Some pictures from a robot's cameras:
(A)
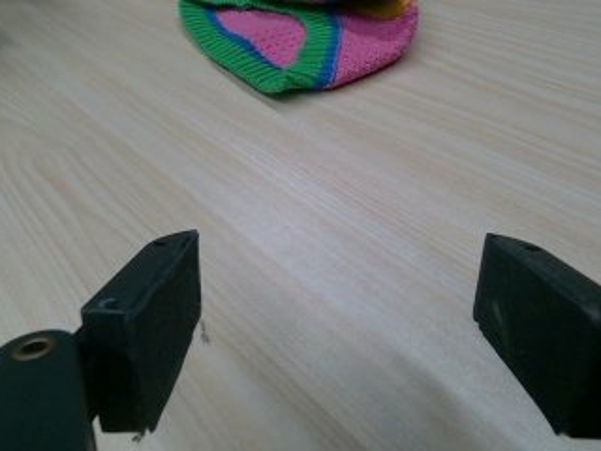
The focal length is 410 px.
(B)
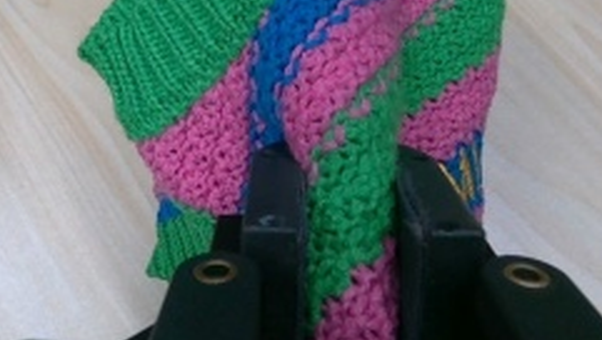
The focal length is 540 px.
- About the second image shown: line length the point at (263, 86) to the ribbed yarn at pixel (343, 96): 1.5 cm
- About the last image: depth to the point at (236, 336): 5.8 cm
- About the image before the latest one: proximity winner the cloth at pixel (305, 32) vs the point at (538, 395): The point at (538, 395)
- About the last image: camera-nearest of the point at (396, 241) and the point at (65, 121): The point at (396, 241)
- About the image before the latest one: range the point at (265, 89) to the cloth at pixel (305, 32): 5.9 cm
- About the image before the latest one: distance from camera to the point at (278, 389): 12.3 cm
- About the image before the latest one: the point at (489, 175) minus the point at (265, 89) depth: -4.7 cm
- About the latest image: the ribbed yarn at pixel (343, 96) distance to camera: 8.5 cm
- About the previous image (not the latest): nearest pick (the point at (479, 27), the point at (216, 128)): The point at (216, 128)
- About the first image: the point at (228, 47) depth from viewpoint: 24.6 cm
